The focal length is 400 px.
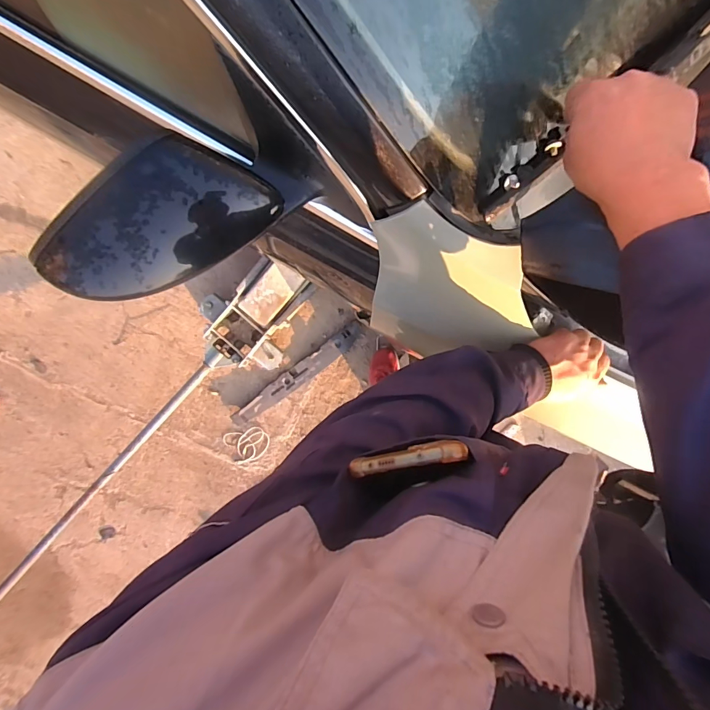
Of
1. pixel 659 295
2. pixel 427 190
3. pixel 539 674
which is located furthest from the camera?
pixel 427 190

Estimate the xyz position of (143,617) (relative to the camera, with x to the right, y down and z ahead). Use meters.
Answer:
(-0.098, 0.122, 0.186)

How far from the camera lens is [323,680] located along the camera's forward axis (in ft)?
0.487

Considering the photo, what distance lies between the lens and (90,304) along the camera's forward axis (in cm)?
145.1

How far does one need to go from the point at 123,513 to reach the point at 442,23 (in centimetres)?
195.0

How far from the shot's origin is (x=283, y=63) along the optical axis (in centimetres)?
34.2

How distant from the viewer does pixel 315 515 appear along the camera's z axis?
243 millimetres

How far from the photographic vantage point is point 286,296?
4.324 ft

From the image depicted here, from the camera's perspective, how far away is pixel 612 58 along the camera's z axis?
42.7 centimetres

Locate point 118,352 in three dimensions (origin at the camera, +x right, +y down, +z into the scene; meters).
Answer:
(-0.902, -0.008, 1.525)

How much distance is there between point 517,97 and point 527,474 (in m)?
0.382

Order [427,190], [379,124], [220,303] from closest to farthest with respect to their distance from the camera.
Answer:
[379,124] → [427,190] → [220,303]

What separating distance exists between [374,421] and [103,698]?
9.61 inches

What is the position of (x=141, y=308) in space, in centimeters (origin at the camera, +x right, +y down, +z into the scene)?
(-80.8, -17.6, 151.3)

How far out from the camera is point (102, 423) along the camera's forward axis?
62.91 inches

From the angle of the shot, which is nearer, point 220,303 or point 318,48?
point 318,48

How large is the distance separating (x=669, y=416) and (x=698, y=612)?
123 millimetres

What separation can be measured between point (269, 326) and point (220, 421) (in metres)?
0.502

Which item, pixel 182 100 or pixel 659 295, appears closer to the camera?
pixel 659 295

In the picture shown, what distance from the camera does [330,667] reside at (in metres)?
0.151

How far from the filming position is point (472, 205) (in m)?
0.461

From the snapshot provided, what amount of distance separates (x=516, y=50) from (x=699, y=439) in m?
0.381

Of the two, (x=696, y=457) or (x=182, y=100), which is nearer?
(x=696, y=457)
